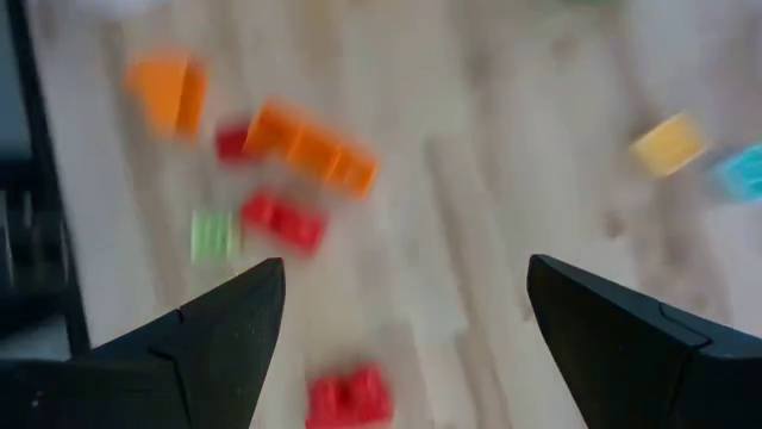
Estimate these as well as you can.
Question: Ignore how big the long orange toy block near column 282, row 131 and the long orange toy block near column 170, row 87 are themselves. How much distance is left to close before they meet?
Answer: 55 mm

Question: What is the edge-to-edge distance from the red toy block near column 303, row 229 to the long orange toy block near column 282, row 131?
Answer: 23 mm

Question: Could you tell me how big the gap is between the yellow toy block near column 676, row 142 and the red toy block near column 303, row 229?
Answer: 228 mm

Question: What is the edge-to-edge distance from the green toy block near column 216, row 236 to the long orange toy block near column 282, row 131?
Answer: 49 mm

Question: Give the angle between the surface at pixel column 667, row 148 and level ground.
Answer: 2 deg

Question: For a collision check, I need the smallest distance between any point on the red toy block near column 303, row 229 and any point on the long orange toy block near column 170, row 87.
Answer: 83 mm

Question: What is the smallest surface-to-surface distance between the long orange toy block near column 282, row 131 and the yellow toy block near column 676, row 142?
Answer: 184 mm

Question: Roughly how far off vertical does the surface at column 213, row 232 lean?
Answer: 85 deg

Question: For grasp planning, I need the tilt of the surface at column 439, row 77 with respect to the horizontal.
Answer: 0 deg

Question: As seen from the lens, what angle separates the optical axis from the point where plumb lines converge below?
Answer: 6 deg

